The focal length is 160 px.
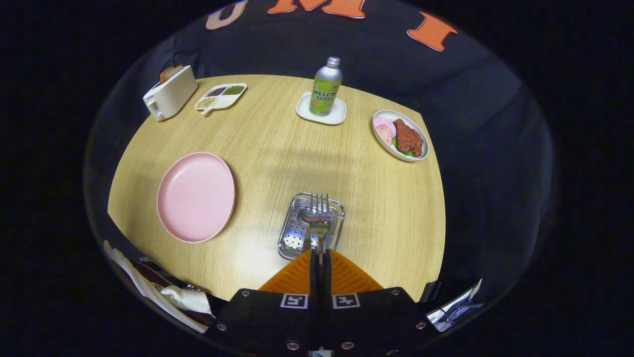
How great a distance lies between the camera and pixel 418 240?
309mm

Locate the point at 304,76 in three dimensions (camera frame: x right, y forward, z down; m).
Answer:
(-0.062, 0.508, -0.501)

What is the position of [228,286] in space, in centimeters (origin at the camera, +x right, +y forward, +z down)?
(-16.9, 20.4, 21.2)

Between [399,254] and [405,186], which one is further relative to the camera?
[405,186]

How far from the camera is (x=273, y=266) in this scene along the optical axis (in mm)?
244

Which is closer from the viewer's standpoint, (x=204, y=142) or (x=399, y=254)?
(x=399, y=254)

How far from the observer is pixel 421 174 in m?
0.386

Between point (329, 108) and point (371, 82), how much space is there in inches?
12.70

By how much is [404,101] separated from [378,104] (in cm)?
18.8

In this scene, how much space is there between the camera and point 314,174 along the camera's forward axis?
1.089 feet

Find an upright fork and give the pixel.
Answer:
(319, 218)

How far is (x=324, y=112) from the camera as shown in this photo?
1.254 ft

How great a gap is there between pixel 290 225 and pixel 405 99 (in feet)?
2.260

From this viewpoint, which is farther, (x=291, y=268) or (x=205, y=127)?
(x=205, y=127)

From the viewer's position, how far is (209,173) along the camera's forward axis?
282 mm

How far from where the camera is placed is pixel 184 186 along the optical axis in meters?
0.260

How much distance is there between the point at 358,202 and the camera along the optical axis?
1.060 feet

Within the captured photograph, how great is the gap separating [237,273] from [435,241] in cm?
45.3
